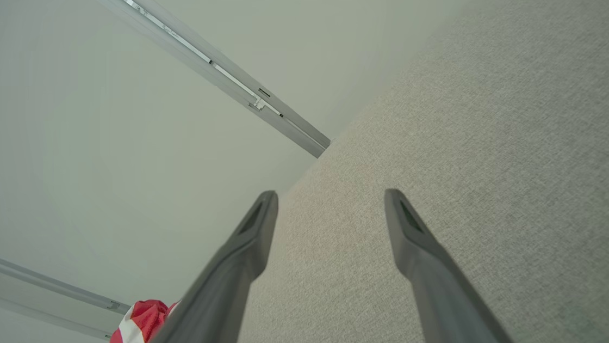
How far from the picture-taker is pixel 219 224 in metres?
0.939

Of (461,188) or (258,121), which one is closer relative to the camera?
(461,188)

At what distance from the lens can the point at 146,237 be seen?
94.4 centimetres

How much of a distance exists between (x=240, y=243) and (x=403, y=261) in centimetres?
5.2

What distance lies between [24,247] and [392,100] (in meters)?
1.288

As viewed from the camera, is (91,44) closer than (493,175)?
No

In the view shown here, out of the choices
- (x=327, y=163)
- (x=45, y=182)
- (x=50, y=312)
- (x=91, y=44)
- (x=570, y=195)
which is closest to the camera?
(x=570, y=195)

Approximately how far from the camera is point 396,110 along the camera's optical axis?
14.09 inches

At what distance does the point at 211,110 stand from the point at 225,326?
77.1cm

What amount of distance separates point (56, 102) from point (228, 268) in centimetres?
94.5

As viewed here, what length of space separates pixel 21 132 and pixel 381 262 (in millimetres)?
1032

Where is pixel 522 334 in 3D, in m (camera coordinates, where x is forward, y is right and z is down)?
(0.135, 0.121, 0.090)

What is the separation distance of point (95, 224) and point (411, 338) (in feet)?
3.479

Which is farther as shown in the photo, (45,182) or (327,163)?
(45,182)

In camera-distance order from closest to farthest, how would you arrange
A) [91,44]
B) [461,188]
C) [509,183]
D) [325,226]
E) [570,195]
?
1. [570,195]
2. [509,183]
3. [461,188]
4. [325,226]
5. [91,44]

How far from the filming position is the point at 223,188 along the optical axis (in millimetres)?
877

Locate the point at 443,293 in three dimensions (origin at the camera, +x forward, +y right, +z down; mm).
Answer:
(64, 35, 30)

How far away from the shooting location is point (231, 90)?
74.8 centimetres

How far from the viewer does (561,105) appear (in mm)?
180

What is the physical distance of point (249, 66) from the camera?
2.389 feet

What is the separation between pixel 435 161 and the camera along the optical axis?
0.246m

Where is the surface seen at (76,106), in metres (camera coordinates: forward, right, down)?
(0.743, -0.615, -0.174)

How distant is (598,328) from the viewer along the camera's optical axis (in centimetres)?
11.3
